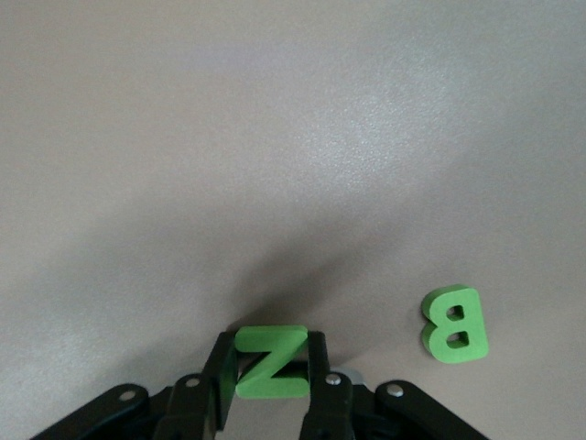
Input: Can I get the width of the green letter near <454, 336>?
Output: 2.5 cm.
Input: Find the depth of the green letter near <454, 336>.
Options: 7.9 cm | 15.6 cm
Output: 15.6 cm
